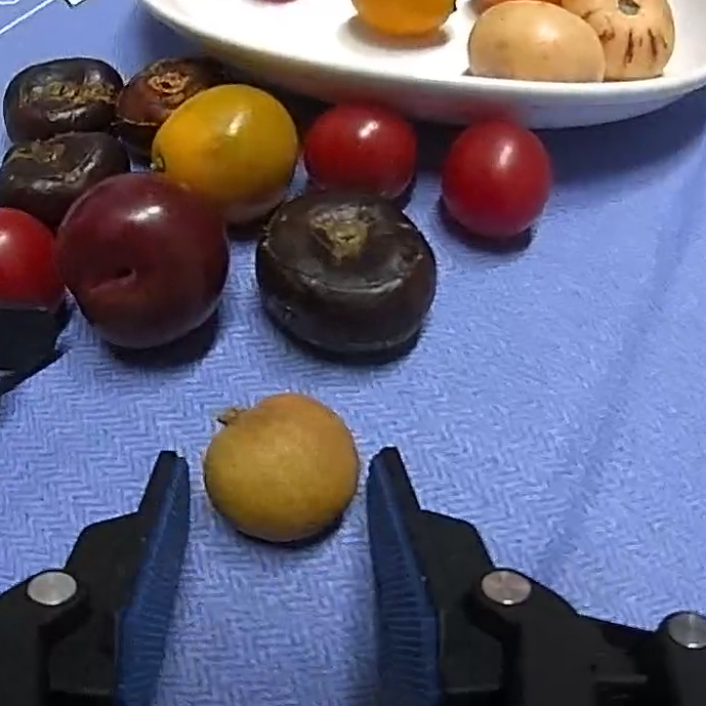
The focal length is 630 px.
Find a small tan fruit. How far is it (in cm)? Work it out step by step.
Pixel: (282, 466)
Edges: (205, 488), (358, 454)
Span in the image = √((358 - 205)² + (488 - 454)²) = 157 px
Physical span ≈ 3.0 cm
Depth = focal length × physical span / span in the image = 630 × 3.0 / 157 = 12.0 cm
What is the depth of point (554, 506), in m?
0.120
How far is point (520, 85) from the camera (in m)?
0.147
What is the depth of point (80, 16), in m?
0.272
